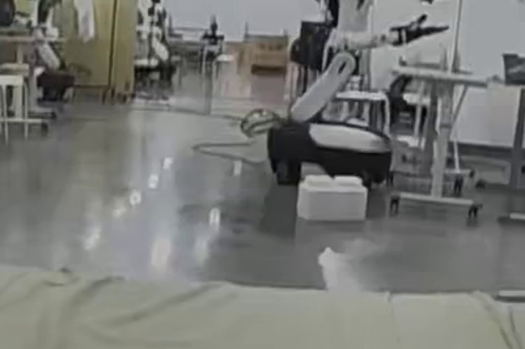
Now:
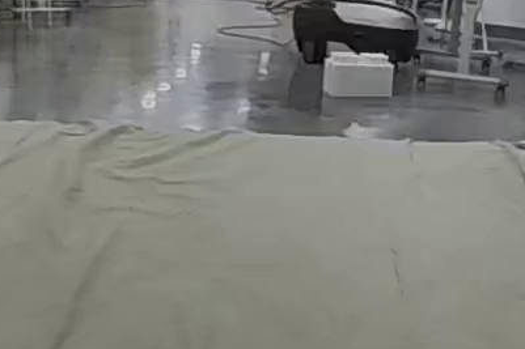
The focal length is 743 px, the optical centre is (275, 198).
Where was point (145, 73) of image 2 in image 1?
[119, 190]
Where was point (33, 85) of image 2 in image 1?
[7, 197]
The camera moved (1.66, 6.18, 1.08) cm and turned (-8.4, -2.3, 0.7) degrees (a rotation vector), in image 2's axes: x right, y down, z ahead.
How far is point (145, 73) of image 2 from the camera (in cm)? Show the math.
Same point in image 1: (119, 190)
Lens distortion: small
Without the rotation = (119, 190) rotated by (8.4, 2.3, -0.7) degrees = (147, 82)
Shift in y = 82 - 73 = 9 px, too small to triangulate
Estimated depth ≈ 391.0 cm
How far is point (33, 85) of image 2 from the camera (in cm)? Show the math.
Same point in image 1: (7, 197)
Lens distortion: too large to triangulate
Estimated depth ≈ 363.4 cm
